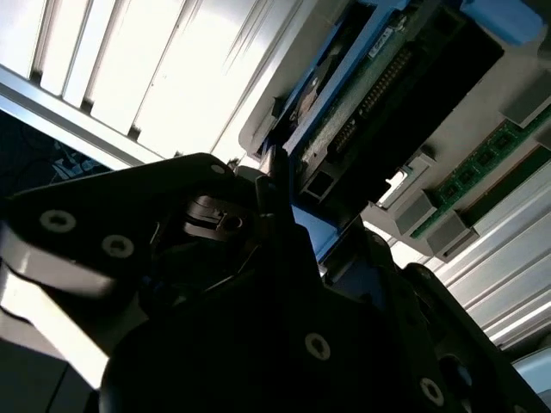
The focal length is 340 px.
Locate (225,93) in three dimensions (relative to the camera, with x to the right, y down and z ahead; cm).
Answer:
(-3.6, -8.2, 25.1)

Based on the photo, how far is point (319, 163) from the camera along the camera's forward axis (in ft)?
0.371

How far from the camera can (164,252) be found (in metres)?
0.096

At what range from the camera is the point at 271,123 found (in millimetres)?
238

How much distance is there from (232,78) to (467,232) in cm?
21.4

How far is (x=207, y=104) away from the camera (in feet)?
0.843

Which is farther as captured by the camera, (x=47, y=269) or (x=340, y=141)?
(x=340, y=141)

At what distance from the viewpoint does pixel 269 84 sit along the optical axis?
24.1 cm

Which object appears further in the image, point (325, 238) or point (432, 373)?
point (325, 238)

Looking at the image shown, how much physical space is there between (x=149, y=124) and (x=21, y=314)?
0.728 ft

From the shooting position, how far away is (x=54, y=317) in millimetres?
65

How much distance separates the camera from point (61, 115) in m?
0.267

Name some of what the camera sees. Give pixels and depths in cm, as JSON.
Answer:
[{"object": "disk", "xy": [387, 77], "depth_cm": 9.7}]

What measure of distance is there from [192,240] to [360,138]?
0.060 meters

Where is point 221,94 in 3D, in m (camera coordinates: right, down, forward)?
(-0.039, -0.082, 0.252)

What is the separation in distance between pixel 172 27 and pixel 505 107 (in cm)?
23.4

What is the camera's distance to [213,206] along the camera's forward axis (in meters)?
0.105

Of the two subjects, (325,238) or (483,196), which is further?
(483,196)
